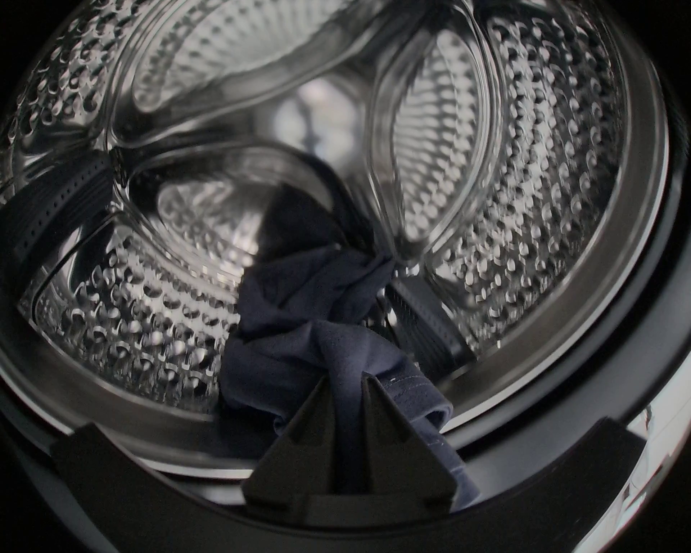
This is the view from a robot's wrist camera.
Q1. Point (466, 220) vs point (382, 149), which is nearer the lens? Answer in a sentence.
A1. Point (382, 149) is nearer the lens.

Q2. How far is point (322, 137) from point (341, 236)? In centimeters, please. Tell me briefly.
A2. ~12.0 cm

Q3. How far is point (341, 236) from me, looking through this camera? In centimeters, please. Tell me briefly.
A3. Looks like 23.9 cm.

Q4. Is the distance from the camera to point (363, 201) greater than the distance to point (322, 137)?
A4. Yes.

